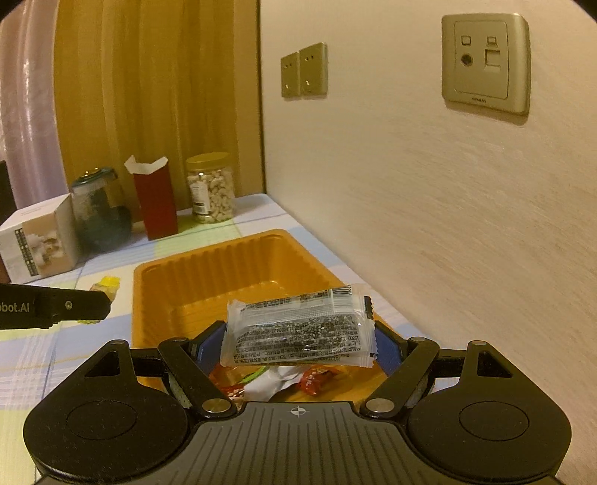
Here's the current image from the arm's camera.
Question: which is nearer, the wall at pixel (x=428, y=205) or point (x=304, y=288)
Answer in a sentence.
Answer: The wall at pixel (x=428, y=205) is in front.

